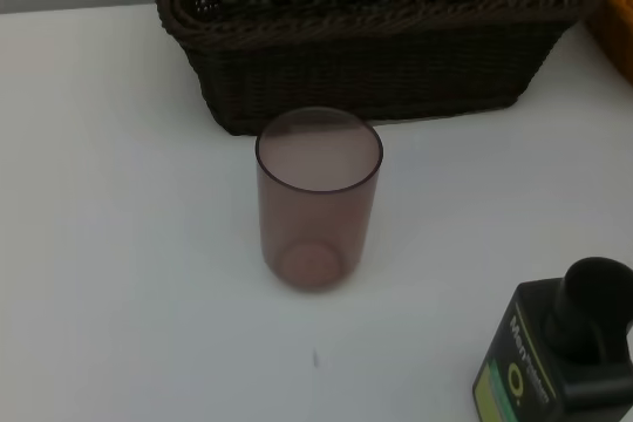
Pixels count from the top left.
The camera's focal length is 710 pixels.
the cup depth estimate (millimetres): 350
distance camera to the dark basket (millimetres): 471
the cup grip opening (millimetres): 61
